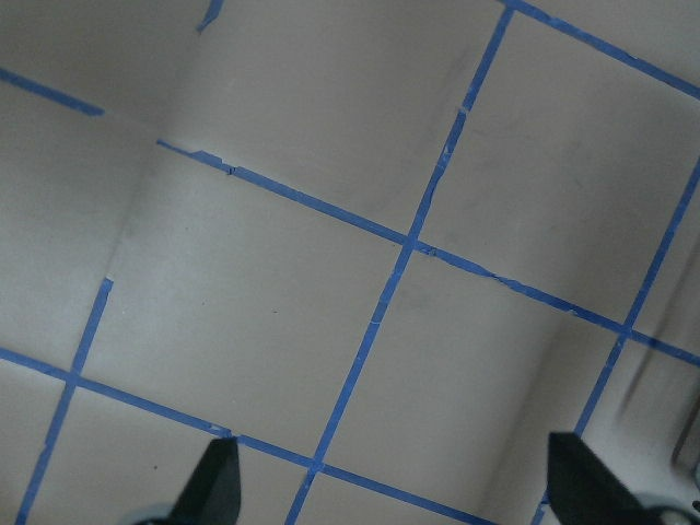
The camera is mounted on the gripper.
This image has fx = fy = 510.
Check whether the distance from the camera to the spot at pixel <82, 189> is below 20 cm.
No
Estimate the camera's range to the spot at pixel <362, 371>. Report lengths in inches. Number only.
18.2
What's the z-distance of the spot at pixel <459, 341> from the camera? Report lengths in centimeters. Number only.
46.5
